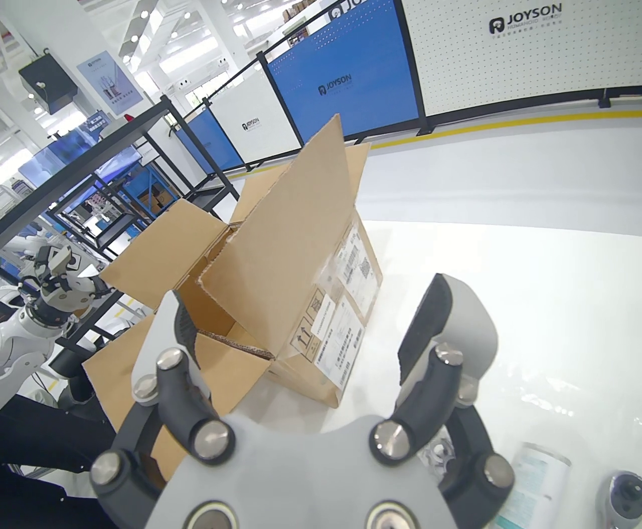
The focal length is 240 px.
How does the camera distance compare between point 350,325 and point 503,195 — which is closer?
point 350,325

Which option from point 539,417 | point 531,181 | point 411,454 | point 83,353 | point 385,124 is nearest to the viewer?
point 411,454

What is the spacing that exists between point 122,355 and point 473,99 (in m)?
2.65

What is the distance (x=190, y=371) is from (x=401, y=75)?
8.933ft

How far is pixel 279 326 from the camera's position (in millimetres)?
224

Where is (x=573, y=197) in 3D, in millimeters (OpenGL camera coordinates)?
(1241, 337, -1082)

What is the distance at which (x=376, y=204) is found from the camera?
178.0 cm

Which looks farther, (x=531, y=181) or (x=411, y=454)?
(x=531, y=181)

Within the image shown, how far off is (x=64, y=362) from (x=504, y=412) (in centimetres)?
187.5

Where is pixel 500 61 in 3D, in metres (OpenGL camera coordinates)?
(1.324, 1.477, -1.579)

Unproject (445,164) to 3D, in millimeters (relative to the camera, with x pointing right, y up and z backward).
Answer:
(938, 739, -1726)

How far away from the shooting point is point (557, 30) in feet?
4.13

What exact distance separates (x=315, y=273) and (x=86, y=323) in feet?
2.87

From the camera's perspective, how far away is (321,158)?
0.765 feet

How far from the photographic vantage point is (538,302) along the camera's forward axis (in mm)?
294

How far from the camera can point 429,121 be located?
7.257 ft

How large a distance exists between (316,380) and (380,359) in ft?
0.35

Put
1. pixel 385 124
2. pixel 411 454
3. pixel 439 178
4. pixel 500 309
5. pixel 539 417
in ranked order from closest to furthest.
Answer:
pixel 411 454, pixel 539 417, pixel 500 309, pixel 439 178, pixel 385 124

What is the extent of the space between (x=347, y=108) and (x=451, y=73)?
39.50 inches

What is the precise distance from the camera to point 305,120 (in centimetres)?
276.7

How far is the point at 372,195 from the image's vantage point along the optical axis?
1.88 meters

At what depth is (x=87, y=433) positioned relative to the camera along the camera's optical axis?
0.70 m
